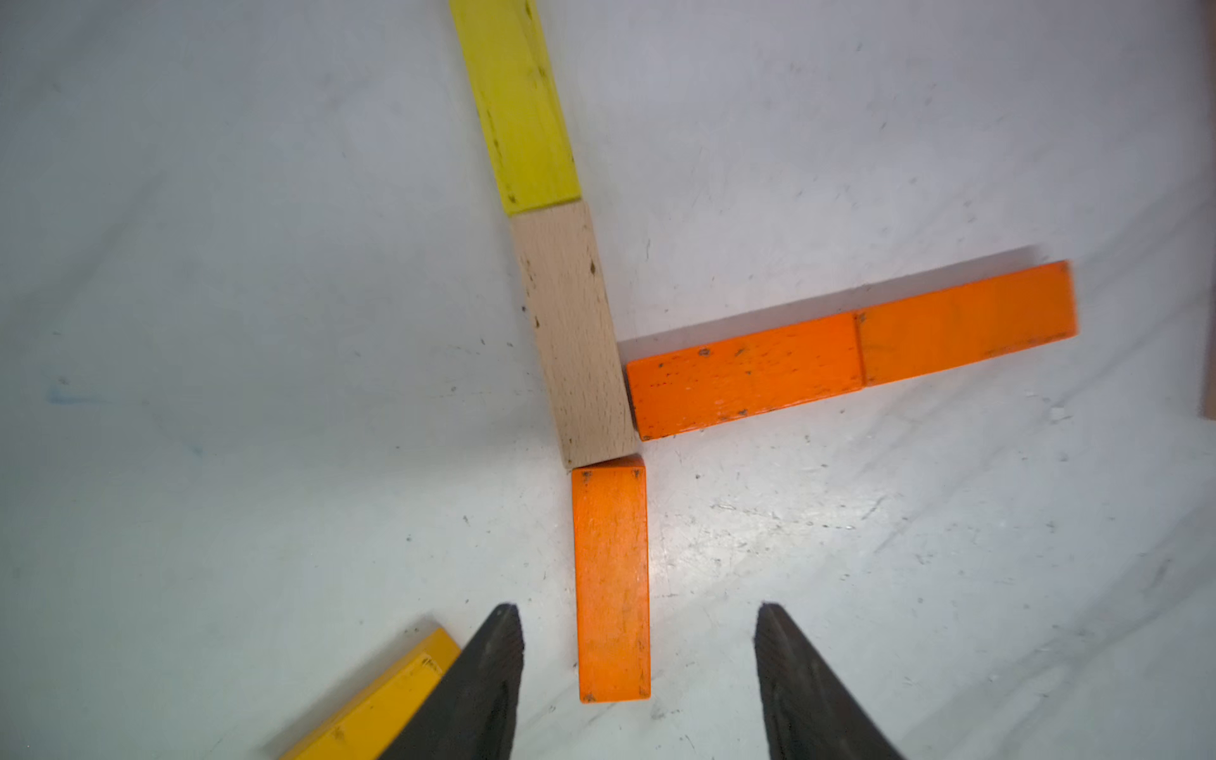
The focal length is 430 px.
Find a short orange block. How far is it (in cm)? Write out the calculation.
Position in the image: (724, 381)
Edges: (633, 402), (858, 349)
Apparent size = sqrt((858 - 633)**2 + (402 - 349)**2) = 231 px
Physical size ~ 8.5 cm
Distance = focal length * physical size / apparent size = 430 * 8.5 / 231 = 15.8 cm
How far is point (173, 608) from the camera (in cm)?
16.6
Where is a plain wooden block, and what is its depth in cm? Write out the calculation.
Position in the image: (555, 235)
Edges: (536, 342), (612, 326)
Apparent size = sqrt((612 - 536)**2 + (342 - 326)**2) = 78 px
Physical size ~ 2.7 cm
Distance = focal length * physical size / apparent size = 430 * 2.7 / 78 = 14.9 cm
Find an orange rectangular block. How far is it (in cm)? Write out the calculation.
Position in the image: (605, 486)
Edges: (607, 461), (617, 700)
Apparent size = sqrt((617 - 607)**2 + (700 - 461)**2) = 239 px
Physical size ~ 8.9 cm
Distance = focal length * physical size / apparent size = 430 * 8.9 / 239 = 16.0 cm
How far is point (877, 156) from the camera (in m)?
0.164
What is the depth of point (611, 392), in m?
0.155
